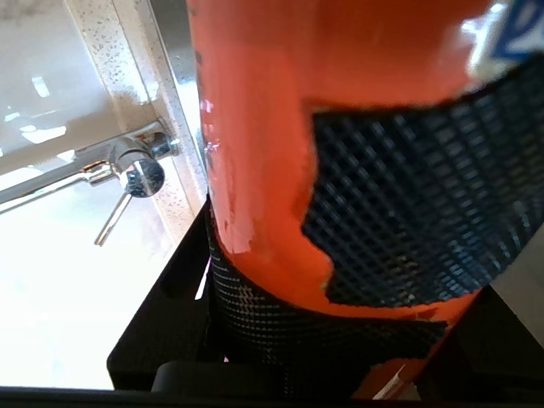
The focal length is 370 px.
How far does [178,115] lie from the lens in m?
0.408

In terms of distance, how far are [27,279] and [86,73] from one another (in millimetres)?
301

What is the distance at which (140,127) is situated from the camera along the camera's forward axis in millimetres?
447

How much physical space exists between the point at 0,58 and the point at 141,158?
0.180m

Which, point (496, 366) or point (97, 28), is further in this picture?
point (97, 28)

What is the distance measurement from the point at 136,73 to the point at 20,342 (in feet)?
1.437

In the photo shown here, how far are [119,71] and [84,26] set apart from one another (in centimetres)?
5.7

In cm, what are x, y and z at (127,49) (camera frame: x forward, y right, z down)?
(43.3, -16.8, -18.0)

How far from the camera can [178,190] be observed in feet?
1.846

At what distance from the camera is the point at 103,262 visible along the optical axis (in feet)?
1.856

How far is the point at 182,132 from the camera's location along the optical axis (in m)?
0.421

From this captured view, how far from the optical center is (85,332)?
1.990 ft

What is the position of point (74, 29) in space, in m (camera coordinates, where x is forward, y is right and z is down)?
(0.403, -0.214, -0.190)

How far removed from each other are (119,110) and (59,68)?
2.97 inches

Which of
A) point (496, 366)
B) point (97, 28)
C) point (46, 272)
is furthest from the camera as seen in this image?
point (46, 272)

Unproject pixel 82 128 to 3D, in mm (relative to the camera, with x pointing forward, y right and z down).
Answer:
(453, -231, -92)

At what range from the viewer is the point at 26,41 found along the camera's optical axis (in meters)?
0.390

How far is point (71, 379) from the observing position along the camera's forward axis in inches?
24.92

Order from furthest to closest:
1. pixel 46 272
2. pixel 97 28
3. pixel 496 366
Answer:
pixel 46 272, pixel 97 28, pixel 496 366

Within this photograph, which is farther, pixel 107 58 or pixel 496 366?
pixel 107 58

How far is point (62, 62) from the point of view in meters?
0.413

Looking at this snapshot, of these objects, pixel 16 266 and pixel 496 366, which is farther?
pixel 16 266

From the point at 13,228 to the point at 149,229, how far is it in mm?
175
